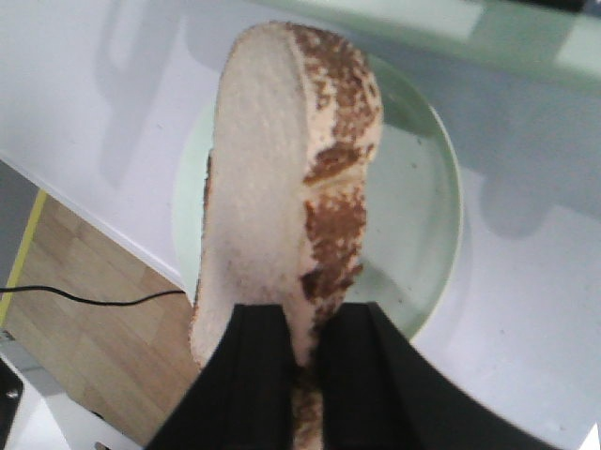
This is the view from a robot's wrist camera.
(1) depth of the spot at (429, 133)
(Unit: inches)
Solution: 9 inches.
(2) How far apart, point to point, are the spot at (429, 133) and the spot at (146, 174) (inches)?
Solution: About 9 inches apart.
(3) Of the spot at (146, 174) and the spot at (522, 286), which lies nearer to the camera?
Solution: The spot at (522, 286) is the nearer one.
